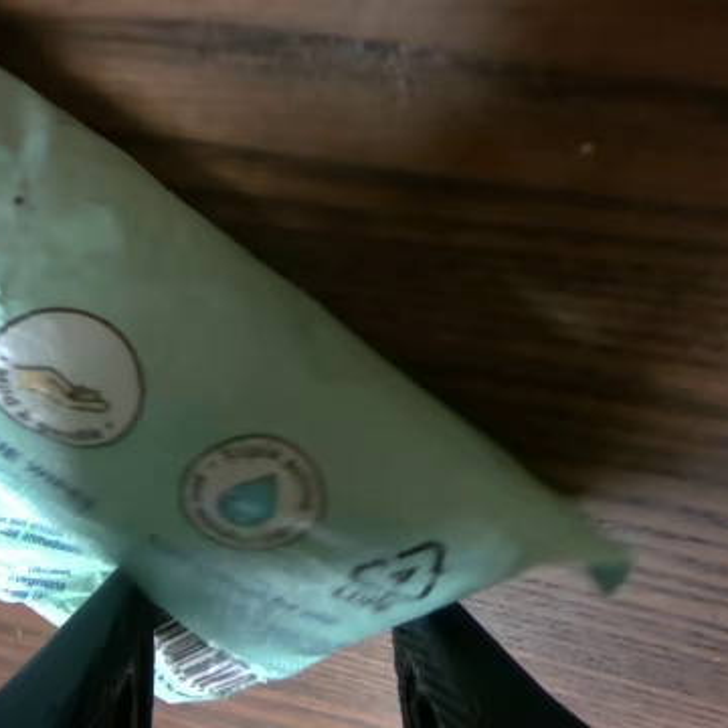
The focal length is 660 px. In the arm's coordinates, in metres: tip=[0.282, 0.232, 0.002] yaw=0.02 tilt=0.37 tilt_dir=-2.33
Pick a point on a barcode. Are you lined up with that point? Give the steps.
Barcode: pixel (207, 670)
Spot straight below the gripper: (291, 601)
Offset right in the image: about -0.009 m
Offset up in the image: about -0.004 m
Image right, in the arm's axes = (cos(yaw), sin(yaw)) = (cos(0.02), sin(0.02)) = (1.000, 0.020)
Image up, in the arm's axes = (-sin(yaw), cos(yaw)) = (-0.020, 1.000)
Move = offset right * image right + offset up * image up = -0.009 * (1.000, 0.020) + (-0.004) * (-0.020, 1.000) = (-0.009, -0.004) m
Target = tip + move = (0.282, 0.232) + (-0.009, -0.004) = (0.273, 0.228) m
Distance to move = sqrt((-0.009)^2 + (-0.004)^2) = 0.010 m
Lined up (within 0.02 m)? 0.010 < 0.02, so yes
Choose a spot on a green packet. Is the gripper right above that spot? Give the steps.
Green packet: pixel (104, 407)
Spot straight below the gripper: (291, 601)
Offset right in the image: about -0.016 m
Offset up in the image: about 0.043 m
Image right, in the arm's axes = (cos(yaw), sin(yaw)) = (cos(0.02), sin(0.02)) = (1.000, 0.020)
Image up, in the arm's axes = (-sin(yaw), cos(yaw)) = (-0.020, 1.000)
Move = offset right * image right + offset up * image up = -0.016 * (1.000, 0.020) + 0.043 * (-0.020, 1.000) = (-0.017, 0.043) m
Target = tip + move = (0.282, 0.232) + (-0.017, 0.043) = (0.265, 0.275) m
Distance to move = sqrt((-0.017)^2 + 0.043^2) = 0.046 m
Lined up (within 0.02 m)? 0.046 >= 0.02, so no
